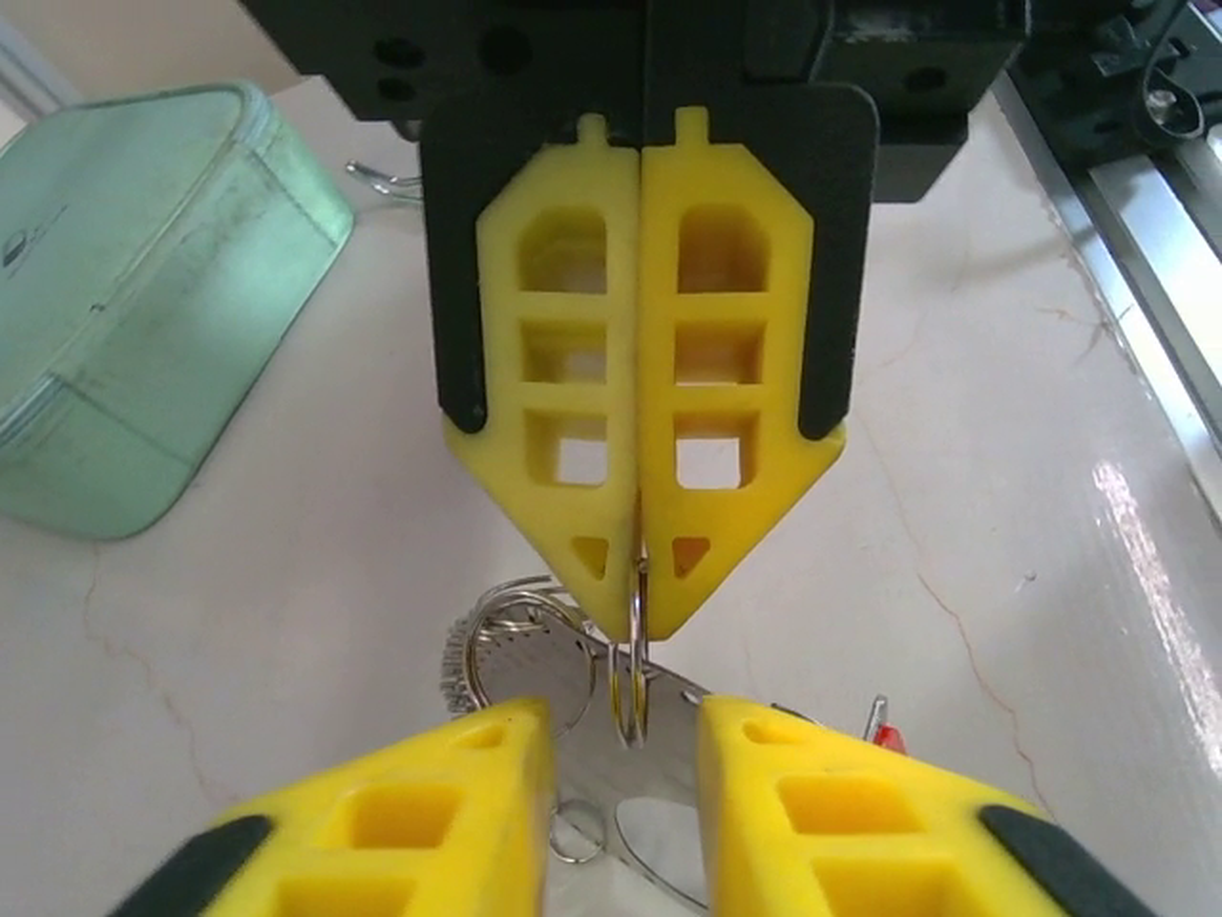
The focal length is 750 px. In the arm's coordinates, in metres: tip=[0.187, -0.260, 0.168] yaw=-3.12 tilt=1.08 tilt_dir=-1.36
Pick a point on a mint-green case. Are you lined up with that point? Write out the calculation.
Mint-green case: pixel (172, 220)
Spot straight below the gripper: (812, 864)
Offset right in the picture ~ -0.254 m
Offset up in the picture ~ 0.284 m
Picture right, in the arm's axes = (cos(yaw), sin(yaw)) = (cos(-3.12), sin(-3.12)) = (-1.000, -0.022)
Picture up, in the arm's axes = (-sin(yaw), cos(yaw)) = (0.022, -1.000)
Move = offset right * picture right + offset up * picture up = -0.254 * (-1.000, -0.022) + 0.284 * (0.022, -1.000) = (0.260, -0.278) m
Goal = tip + move = (0.187, -0.260) + (0.260, -0.278) = (0.447, -0.538) m
Length of the move = sqrt(0.260**2 + (-0.278)**2) = 0.381 m
Lined up (within 0.02 m)? 0.381 >= 0.02, so no
